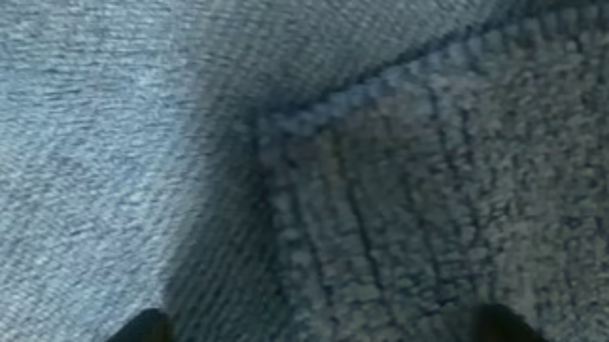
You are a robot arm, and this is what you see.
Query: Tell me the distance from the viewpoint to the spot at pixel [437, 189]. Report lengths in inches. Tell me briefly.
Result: 3.7 in or so.
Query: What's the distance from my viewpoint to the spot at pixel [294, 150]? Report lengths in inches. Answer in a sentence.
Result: I'd say 3.6 in.
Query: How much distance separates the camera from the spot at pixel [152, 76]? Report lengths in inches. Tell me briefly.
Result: Around 3.5 in.
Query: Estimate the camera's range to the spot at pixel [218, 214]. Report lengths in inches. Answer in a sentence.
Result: It's about 3.8 in away.
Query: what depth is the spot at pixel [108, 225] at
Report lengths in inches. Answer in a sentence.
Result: I'd say 3.9 in.
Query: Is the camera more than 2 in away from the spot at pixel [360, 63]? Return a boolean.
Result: true
